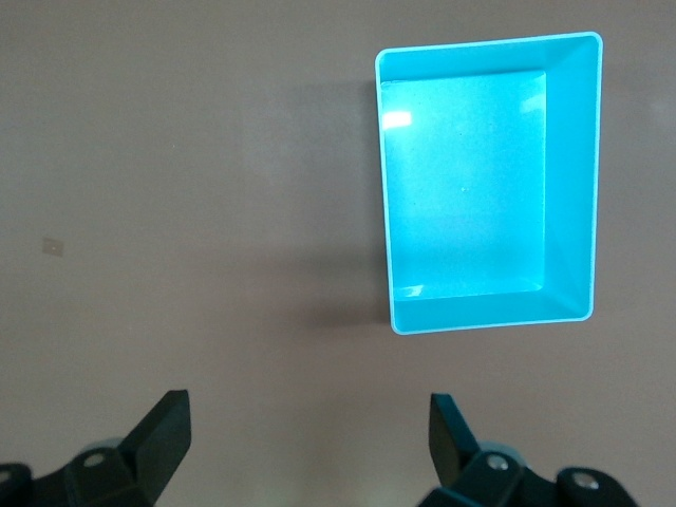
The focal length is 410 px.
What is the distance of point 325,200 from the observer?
0.554 m

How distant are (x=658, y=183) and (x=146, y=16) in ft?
2.322

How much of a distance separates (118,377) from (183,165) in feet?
1.081

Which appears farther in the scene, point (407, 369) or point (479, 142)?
point (407, 369)

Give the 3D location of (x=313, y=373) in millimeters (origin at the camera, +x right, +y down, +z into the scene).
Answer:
(-40, 173, 598)

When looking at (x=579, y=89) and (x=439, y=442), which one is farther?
(x=579, y=89)

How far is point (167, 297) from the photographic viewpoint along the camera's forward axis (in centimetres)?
58.0

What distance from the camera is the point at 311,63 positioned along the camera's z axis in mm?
524

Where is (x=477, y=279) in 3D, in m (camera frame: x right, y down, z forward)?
(0.192, 0.034, 0.572)

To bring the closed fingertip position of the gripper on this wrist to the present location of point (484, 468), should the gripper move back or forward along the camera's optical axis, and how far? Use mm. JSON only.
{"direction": "back", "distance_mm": 61}

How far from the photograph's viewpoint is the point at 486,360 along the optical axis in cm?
59.3

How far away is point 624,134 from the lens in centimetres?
53.5

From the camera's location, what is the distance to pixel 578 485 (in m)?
0.094

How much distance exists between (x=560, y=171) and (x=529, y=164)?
0.040 metres

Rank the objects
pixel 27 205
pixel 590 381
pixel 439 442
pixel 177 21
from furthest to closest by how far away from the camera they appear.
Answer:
1. pixel 590 381
2. pixel 27 205
3. pixel 177 21
4. pixel 439 442

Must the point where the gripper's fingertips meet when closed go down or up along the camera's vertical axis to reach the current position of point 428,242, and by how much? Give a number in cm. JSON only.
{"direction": "up", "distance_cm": 7.7}

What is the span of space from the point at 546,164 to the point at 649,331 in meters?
0.289

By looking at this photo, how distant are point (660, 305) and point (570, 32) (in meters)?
0.396

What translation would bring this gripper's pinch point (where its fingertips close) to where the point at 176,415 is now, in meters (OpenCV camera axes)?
(-0.045, -0.005, -0.026)

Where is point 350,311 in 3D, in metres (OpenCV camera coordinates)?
(0.013, 0.079, 0.581)

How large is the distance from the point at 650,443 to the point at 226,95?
0.794 m

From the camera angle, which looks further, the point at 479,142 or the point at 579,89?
the point at 479,142

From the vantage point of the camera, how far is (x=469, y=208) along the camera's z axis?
554 millimetres

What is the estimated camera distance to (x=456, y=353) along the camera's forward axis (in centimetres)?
59.1

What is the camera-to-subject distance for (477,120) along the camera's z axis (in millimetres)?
534

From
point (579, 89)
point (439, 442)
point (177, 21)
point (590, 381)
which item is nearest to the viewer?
point (439, 442)

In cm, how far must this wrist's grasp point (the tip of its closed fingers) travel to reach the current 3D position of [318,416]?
48.3
